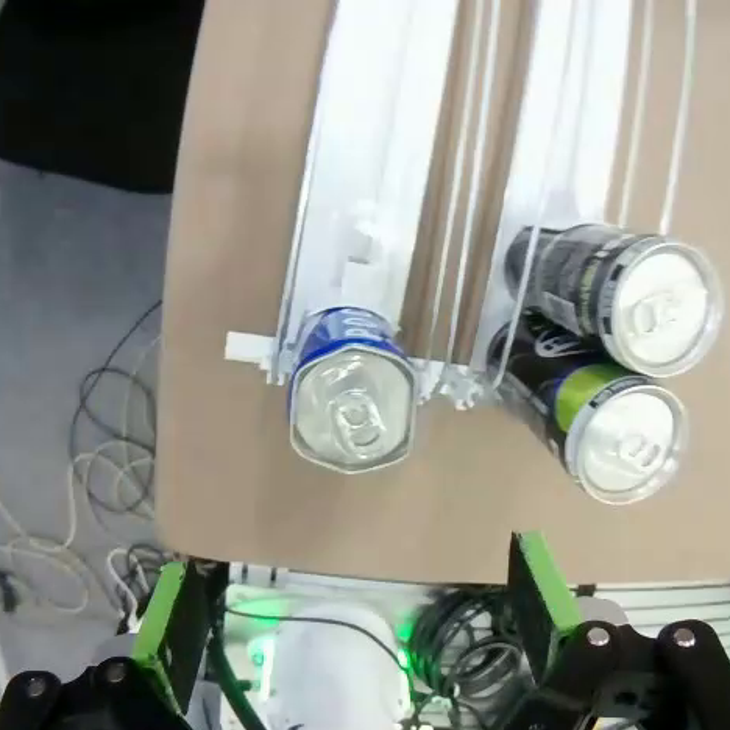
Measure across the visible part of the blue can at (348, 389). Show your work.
Actual span ≈ 4.7 cm
Edge pixels: (287, 389), (415, 389)
Apparent span = 415 - 287 = 128 px
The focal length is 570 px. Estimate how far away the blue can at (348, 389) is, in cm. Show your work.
Depth = focal length × actual span / apparent span = 570 × 4.7 / 128 = 20.9 cm
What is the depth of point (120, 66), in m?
0.733
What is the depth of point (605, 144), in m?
0.307
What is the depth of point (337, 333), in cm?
22.3
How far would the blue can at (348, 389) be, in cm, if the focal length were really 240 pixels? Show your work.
Depth = focal length × actual span / apparent span = 240 × 4.7 / 128 = 8.8 cm
